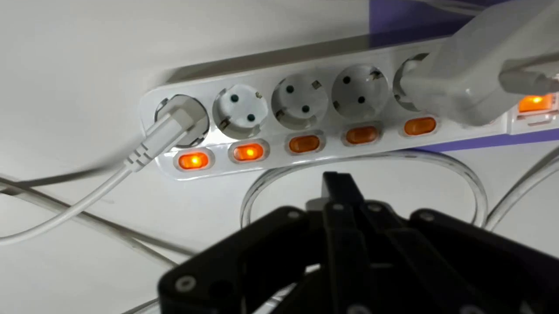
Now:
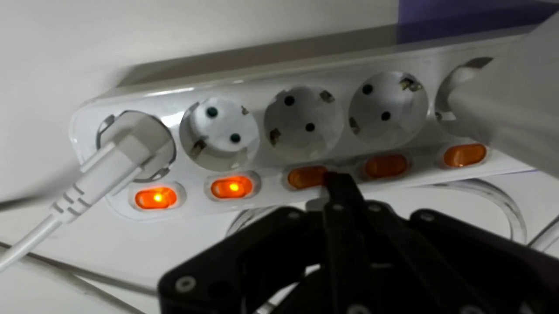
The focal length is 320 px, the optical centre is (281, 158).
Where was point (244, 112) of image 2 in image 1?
[258, 96]
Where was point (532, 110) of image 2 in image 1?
[437, 79]
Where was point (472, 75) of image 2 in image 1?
[416, 65]
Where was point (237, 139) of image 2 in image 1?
[252, 118]
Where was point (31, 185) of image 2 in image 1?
[98, 159]
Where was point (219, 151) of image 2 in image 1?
[239, 127]
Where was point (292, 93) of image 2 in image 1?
[292, 83]
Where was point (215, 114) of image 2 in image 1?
[236, 100]
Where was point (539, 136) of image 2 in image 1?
[440, 94]
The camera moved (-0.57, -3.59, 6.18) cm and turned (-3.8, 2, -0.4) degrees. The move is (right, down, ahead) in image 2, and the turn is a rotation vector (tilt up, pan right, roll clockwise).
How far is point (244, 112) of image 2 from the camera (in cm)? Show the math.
Same point in image 1: (258, 96)
Lens distortion: small
Corrected for the turn = (258, 96) rotated by (3.8, -2, 0.4) degrees = (247, 73)
Shift in y = 73 - 112 = -39 px
Pixels from centre = 73 - 158 = -85 px
Depth = (focal length * move down - pixels from centre * move ahead) / shift = (320 * (-3.59) - (-85) * 6.18) / (-39) = (-1148.8 - (-525.3)) / (-39) = -623.5 / (-39) = 16.0 cm
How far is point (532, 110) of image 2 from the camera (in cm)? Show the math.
Same point in image 1: (437, 79)
Lens distortion: small
Corrected for the turn = (437, 79) rotated by (3.8, -2, 0.4) degrees = (427, 59)
Shift in x = 427 - 532 = -105 px
Pixels from centre = 427 - 281 = 146 px
Depth = (focal length * move right - pixels from centre * move ahead) / shift = (320 * (-0.57) - 146 * 6.18) / (-105) = (-182.4 - 902.28) / (-105) = -1084.68 / (-105) = 10.3 cm
